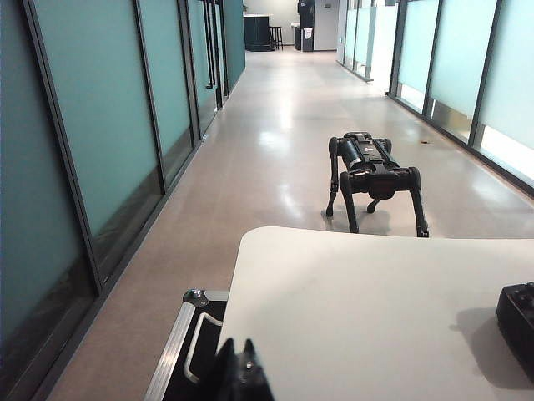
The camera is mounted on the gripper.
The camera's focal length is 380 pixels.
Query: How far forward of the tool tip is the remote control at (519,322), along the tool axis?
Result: 223 millimetres
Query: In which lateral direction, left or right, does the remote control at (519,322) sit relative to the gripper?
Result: right
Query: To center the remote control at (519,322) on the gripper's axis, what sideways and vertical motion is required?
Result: right: 262 millimetres, down: 222 millimetres
